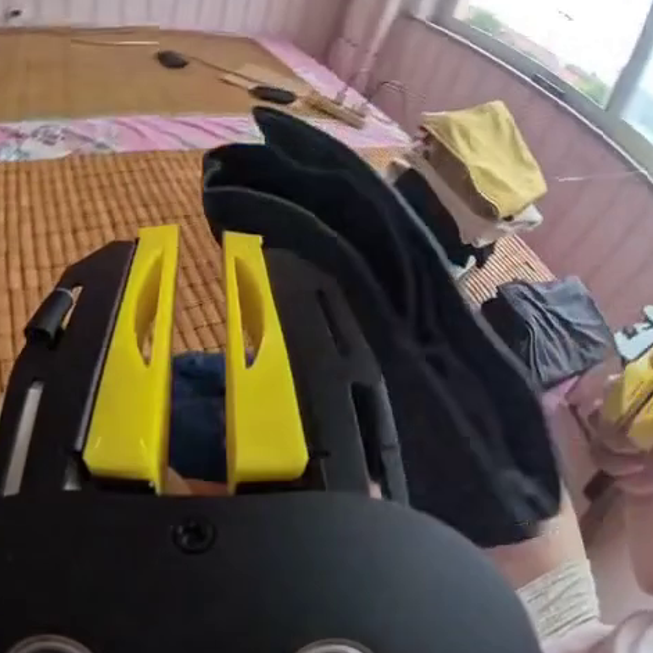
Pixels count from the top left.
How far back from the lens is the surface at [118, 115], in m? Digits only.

0.85

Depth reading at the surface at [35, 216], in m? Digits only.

0.56

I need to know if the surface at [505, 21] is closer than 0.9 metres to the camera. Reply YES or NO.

NO

